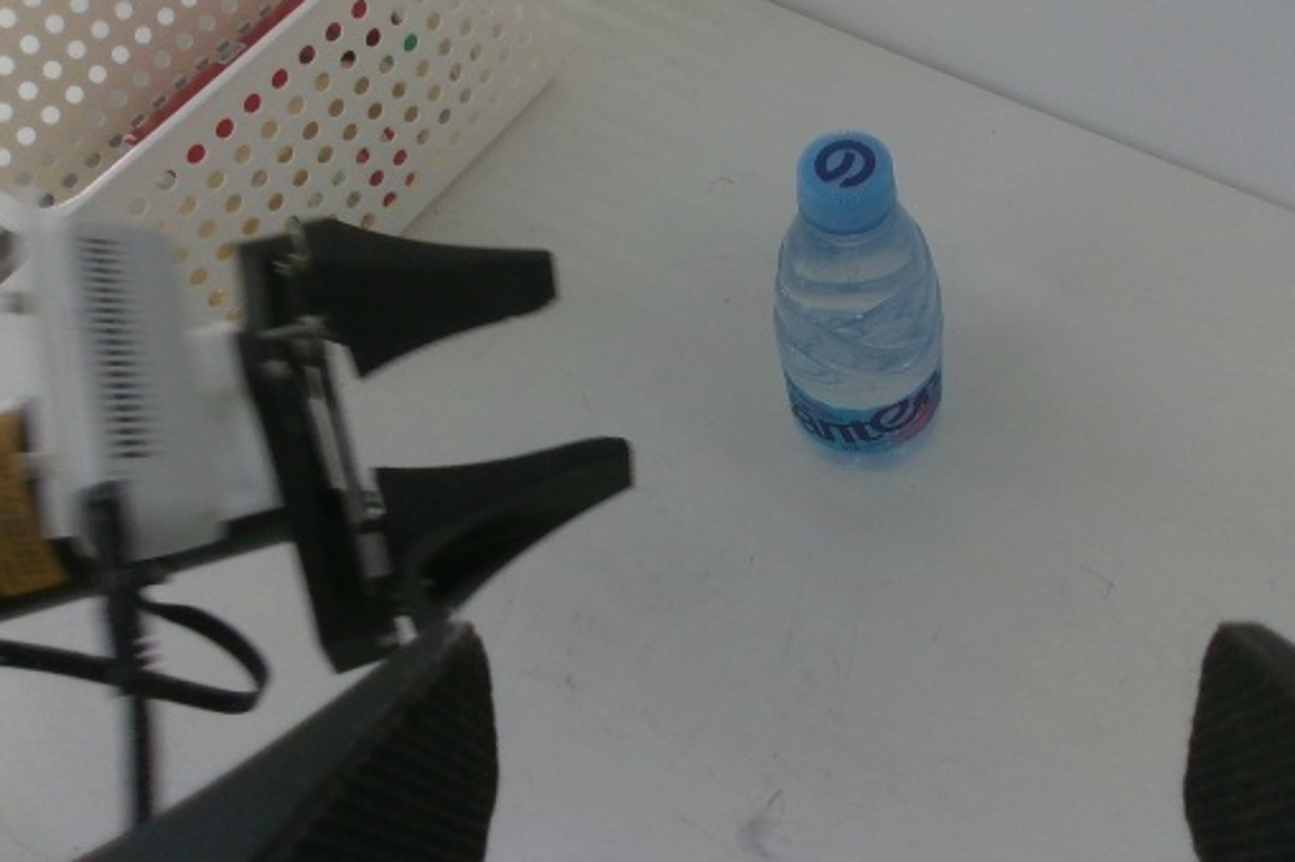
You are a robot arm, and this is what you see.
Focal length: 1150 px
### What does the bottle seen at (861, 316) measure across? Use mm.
61 mm

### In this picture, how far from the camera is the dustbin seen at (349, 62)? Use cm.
50.4 cm

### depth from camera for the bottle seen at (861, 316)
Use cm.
40.7 cm

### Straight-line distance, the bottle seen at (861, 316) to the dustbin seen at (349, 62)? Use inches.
10.4 in

